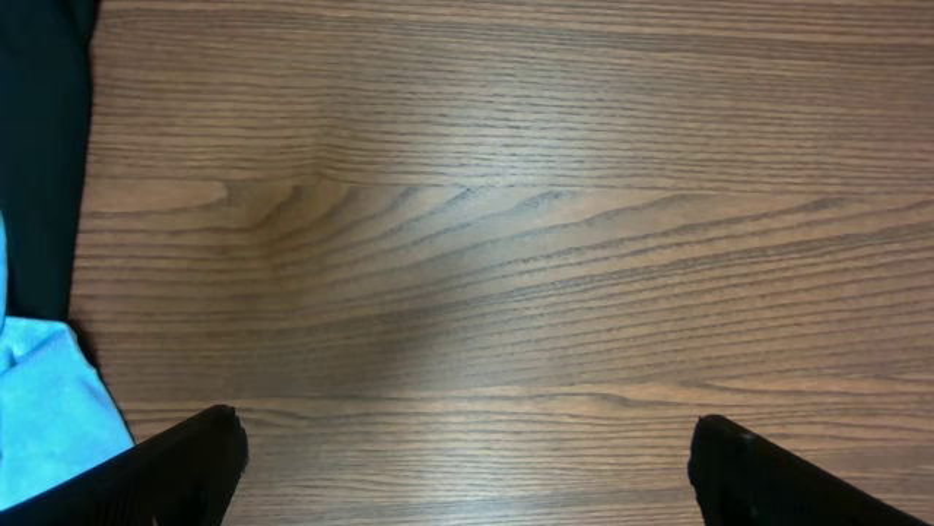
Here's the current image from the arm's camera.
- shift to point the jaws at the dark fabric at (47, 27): left by 0.20 m; up by 0.07 m
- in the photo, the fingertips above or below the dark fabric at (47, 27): below
